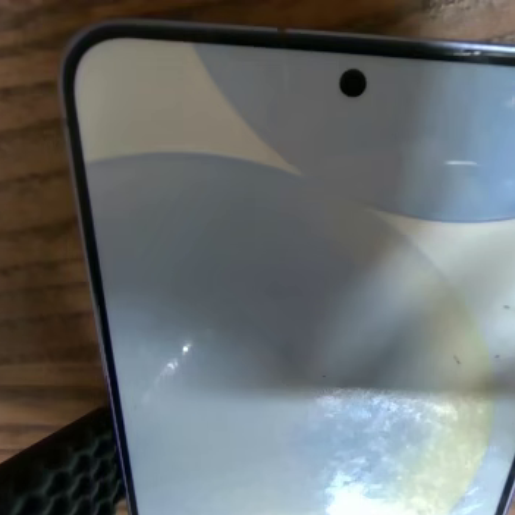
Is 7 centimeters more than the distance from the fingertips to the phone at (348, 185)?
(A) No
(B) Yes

B

